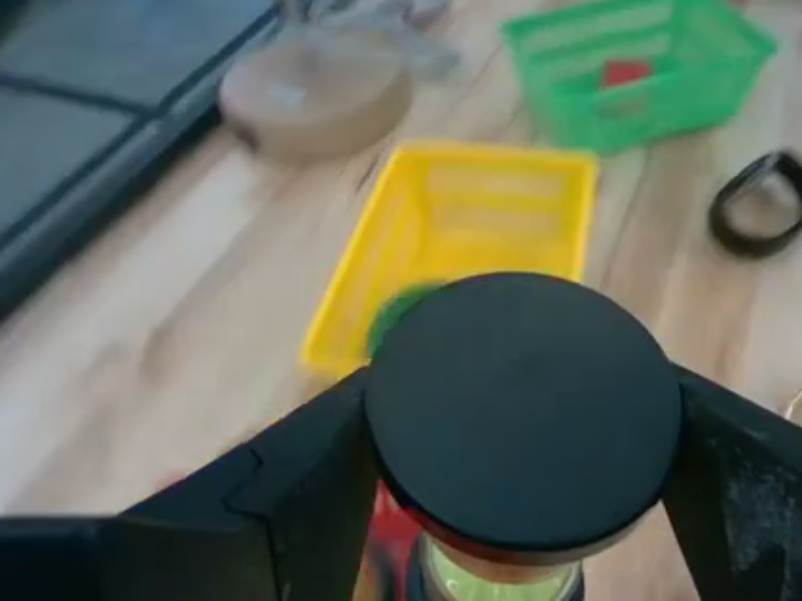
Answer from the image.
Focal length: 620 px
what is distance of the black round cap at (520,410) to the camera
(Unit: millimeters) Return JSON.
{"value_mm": 85}
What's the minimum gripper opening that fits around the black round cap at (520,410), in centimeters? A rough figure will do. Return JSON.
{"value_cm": 4}
